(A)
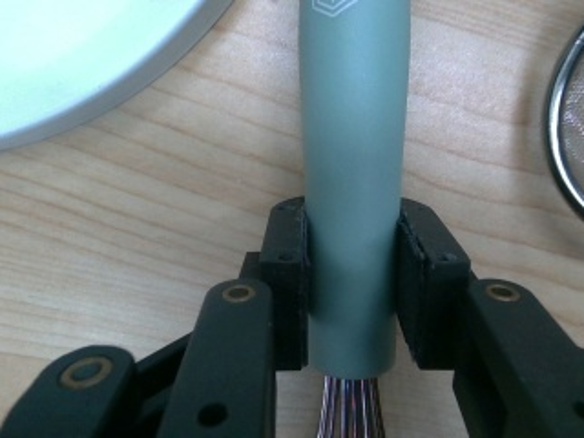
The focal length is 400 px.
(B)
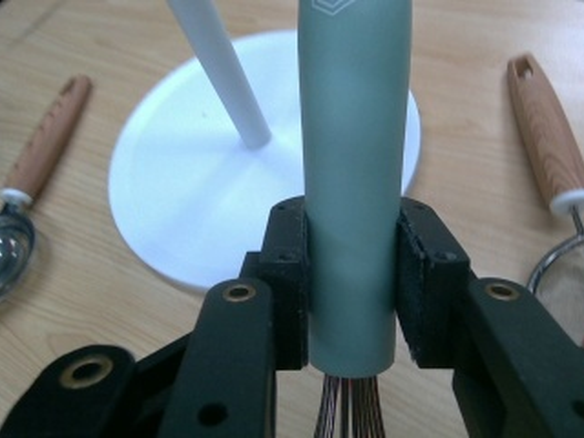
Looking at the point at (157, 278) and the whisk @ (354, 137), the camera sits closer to the whisk @ (354, 137).
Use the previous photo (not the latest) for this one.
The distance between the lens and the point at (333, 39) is 7 centimetres.
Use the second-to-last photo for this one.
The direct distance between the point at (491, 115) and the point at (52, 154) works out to 12 centimetres.
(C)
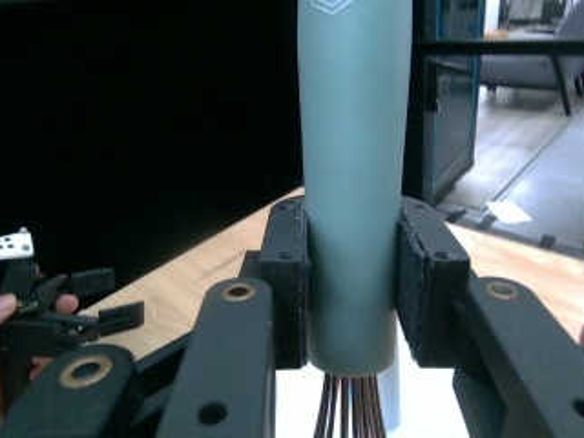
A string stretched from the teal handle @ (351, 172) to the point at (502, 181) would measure 224 centimetres.
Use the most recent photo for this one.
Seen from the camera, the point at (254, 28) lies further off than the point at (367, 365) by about 126 centimetres.
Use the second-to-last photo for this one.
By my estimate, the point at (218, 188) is 25 centimetres from the camera.
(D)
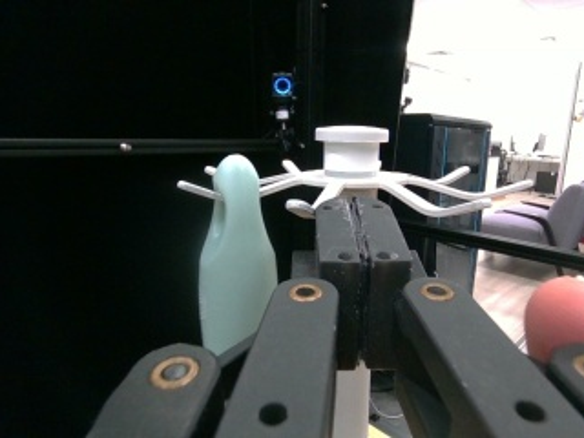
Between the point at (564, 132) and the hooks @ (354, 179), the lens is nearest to the hooks @ (354, 179).
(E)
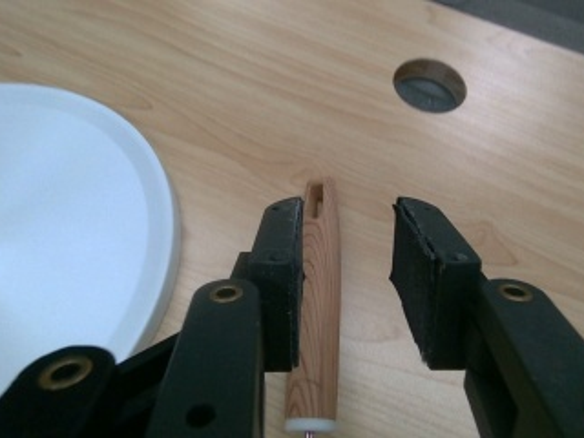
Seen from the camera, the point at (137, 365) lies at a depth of 7 centimetres.
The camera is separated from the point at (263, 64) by 26 centimetres.
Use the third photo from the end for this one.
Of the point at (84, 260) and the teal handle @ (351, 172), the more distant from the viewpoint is the point at (84, 260).
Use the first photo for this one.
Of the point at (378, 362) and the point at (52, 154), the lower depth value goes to the point at (378, 362).
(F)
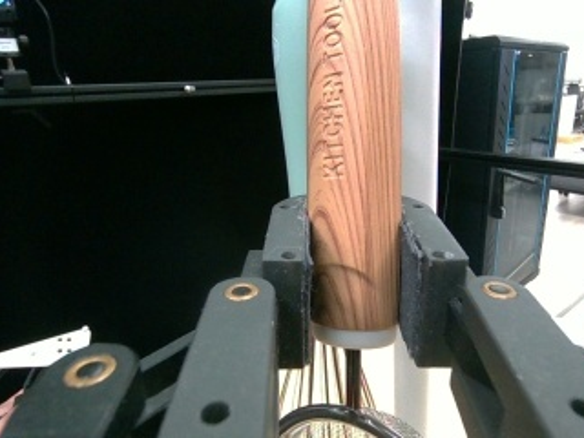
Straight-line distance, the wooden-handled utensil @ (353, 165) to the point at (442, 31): 133 centimetres.
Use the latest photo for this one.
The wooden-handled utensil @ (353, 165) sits 9 centimetres from the camera.
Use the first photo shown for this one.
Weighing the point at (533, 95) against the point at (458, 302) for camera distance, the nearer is the point at (458, 302).
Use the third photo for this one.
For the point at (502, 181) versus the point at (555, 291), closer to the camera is the point at (555, 291).
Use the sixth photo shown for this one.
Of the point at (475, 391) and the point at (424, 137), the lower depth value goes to the point at (475, 391).
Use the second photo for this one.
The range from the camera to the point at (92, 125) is 32 centimetres.
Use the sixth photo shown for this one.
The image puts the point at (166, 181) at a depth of 117 centimetres.
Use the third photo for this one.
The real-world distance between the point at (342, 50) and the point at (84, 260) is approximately 127 centimetres.
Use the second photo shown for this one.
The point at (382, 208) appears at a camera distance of 8 centimetres.
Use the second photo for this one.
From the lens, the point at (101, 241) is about 27 centimetres away.
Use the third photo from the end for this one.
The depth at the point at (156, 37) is 110 centimetres.
